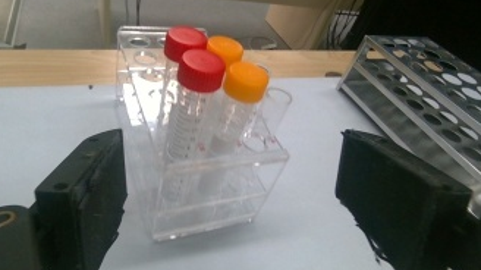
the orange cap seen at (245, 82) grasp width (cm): 2
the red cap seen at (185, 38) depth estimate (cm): 16
